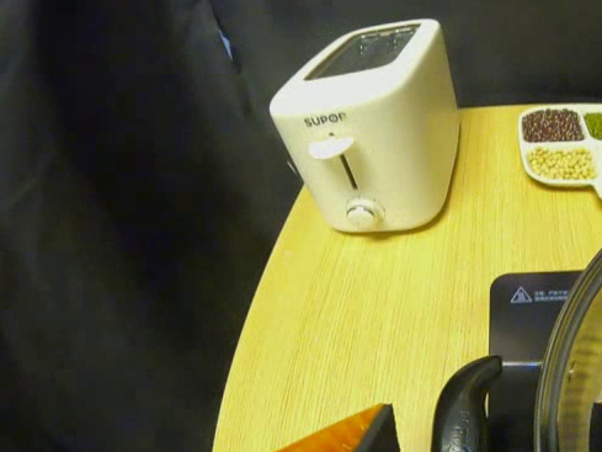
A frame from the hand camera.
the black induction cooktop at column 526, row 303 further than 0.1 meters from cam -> Yes
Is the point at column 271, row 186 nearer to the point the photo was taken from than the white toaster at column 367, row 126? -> No
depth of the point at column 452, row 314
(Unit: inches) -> 11.0
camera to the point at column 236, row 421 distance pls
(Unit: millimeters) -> 299
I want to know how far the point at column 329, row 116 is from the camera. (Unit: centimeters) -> 28.8
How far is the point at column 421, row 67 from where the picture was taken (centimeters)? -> 29.1
